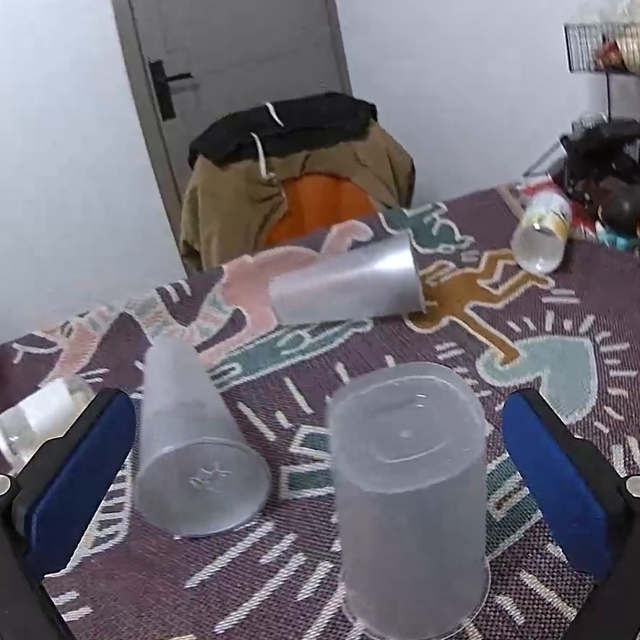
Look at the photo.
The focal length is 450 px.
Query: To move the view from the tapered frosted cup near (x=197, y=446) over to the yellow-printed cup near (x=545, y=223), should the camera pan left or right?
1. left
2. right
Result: 2
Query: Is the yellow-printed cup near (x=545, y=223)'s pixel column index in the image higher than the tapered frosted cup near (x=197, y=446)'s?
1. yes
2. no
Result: 1
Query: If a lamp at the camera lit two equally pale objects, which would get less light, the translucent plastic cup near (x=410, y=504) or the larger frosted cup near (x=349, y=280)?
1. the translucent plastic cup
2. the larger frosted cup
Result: 2
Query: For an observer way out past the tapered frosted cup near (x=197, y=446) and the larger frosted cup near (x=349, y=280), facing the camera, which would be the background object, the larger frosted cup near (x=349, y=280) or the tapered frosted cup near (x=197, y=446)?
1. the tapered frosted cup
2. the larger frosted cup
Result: 1
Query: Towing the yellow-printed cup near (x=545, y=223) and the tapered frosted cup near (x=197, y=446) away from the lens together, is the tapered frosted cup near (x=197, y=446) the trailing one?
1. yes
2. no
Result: 1
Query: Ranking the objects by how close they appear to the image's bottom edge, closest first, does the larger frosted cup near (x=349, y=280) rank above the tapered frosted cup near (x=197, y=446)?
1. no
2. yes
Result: 1
